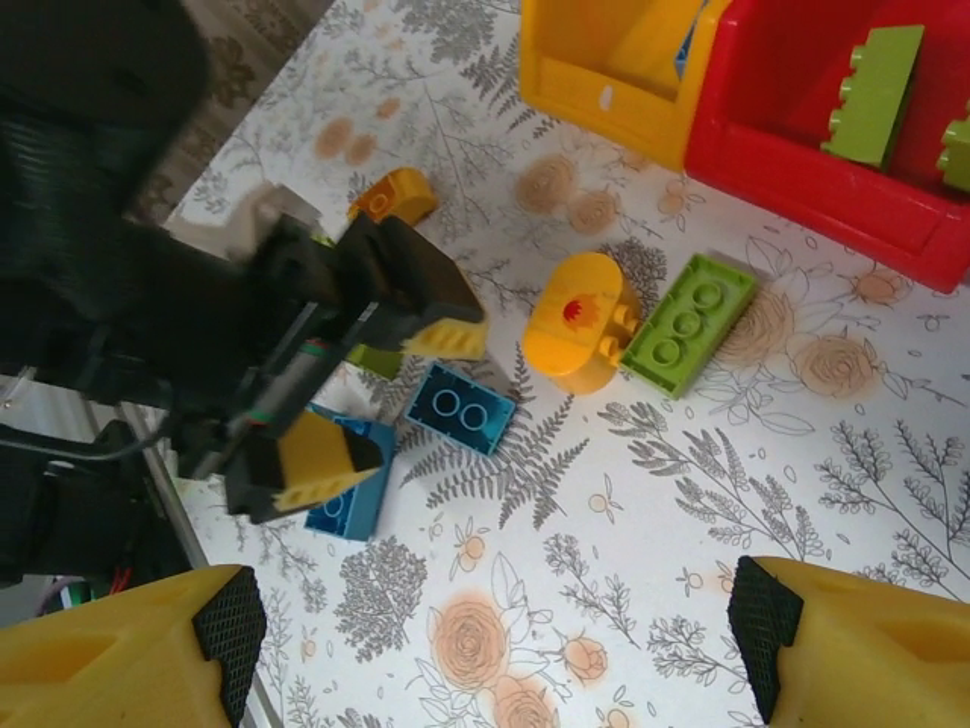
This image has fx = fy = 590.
Question: Say right or left: which way should the red bin at pixel (788, 169) move to be centred horizontally in this photo?
Answer: left

Question: To be placed on the red bin at pixel (788, 169), does the teal lego at pixel (466, 407) have to go down or up in the frame?
Answer: up

Question: Across the image, toward the teal lego at pixel (466, 407), which way does the red bin at pixel (788, 169) need to go? Left or right?
Answer: left

